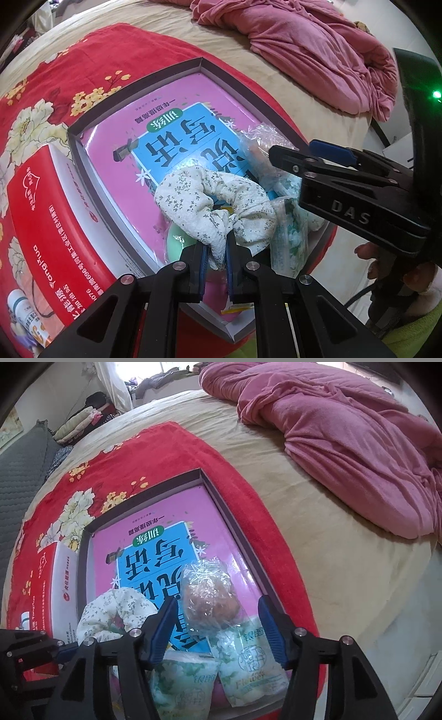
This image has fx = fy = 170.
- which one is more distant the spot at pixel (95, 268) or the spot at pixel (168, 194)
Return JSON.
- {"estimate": "spot at pixel (168, 194)"}
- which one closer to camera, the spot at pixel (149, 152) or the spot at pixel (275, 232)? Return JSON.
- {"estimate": "spot at pixel (275, 232)"}
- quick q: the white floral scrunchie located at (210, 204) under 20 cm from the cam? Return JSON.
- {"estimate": true}
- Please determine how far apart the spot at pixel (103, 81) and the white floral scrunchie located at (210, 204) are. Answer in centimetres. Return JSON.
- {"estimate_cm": 28.9}
